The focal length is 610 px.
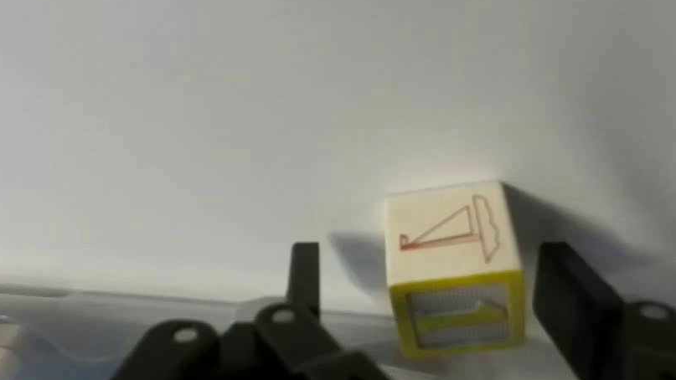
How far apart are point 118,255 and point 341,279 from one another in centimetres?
6.6

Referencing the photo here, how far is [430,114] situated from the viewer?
0.14 metres

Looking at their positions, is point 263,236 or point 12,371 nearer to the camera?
point 263,236

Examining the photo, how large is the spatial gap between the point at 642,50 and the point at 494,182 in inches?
1.75

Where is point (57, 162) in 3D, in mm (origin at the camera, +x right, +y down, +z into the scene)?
(-73, -7, 157)

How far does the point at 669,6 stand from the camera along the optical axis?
0.13 metres

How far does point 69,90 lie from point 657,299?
17.3cm

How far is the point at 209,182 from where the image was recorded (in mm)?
160

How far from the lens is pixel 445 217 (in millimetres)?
154

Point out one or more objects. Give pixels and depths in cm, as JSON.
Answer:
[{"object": "cube", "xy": [456, 272], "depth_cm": 14.1}]

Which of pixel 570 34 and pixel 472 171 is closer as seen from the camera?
pixel 570 34

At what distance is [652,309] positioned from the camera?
12.4cm

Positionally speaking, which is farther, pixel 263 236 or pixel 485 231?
pixel 263 236

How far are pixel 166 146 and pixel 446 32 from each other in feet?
0.24

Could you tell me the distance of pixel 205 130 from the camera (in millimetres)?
149

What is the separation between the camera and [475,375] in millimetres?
213

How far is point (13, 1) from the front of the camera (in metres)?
0.13

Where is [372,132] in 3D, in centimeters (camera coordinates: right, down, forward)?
(0.8, -1.4, 14.9)
